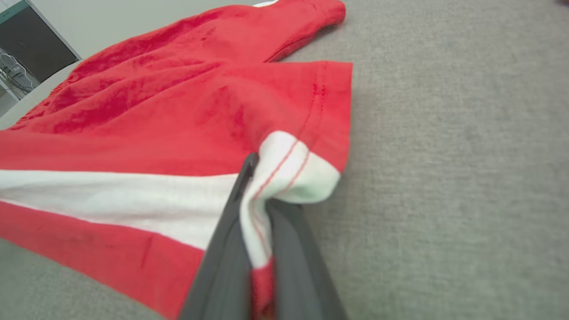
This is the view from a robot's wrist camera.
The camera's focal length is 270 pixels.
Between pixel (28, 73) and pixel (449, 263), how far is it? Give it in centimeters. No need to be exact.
approx. 229 cm
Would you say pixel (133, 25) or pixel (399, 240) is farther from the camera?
pixel (133, 25)
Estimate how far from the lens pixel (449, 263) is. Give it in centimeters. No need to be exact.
approx. 10 cm
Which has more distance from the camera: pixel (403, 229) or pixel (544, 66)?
pixel (544, 66)
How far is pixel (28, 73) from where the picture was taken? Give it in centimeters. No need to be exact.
approx. 152 cm
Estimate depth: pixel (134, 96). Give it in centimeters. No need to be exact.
approx. 19 cm
